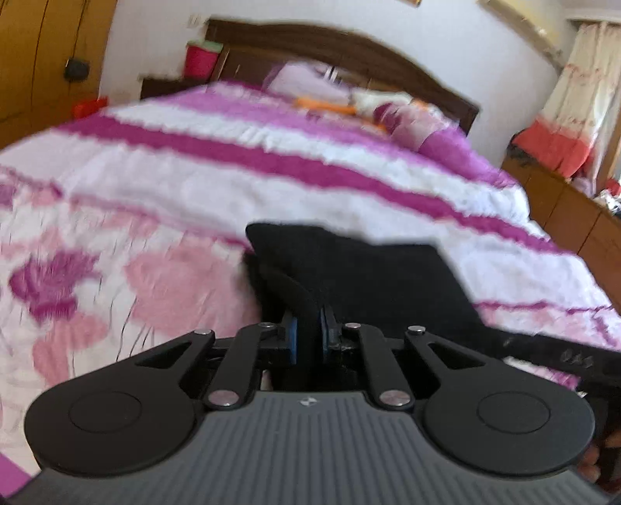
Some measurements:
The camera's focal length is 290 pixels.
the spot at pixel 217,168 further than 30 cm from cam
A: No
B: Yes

B

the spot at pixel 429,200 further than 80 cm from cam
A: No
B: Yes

A

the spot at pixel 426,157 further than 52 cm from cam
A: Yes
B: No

A

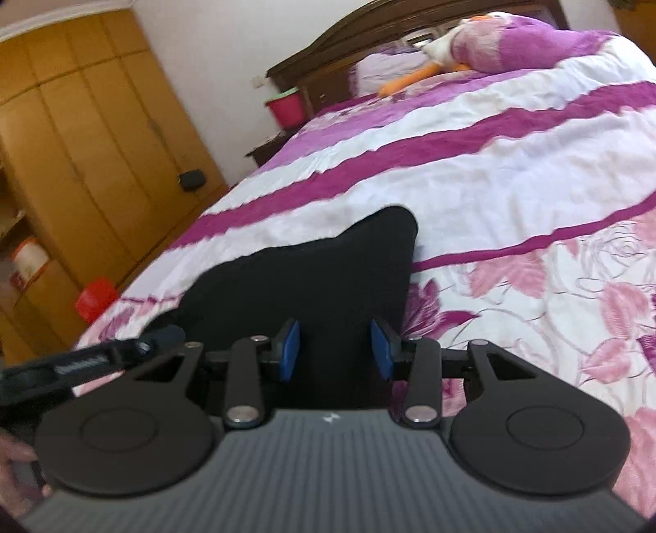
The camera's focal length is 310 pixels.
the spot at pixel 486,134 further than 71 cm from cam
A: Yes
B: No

B

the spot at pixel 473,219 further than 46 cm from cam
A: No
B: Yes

A

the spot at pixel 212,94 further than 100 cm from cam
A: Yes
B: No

A

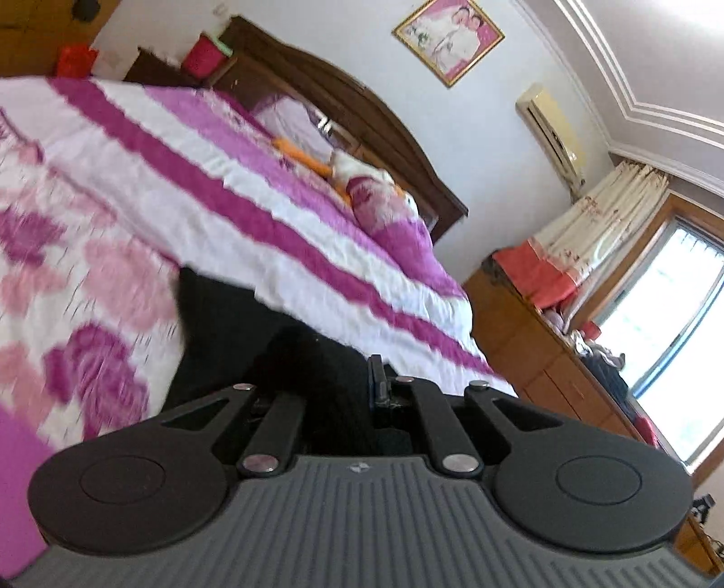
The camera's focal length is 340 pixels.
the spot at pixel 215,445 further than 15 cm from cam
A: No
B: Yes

A

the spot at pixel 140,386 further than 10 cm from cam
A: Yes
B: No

A

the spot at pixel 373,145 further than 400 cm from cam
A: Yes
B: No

B

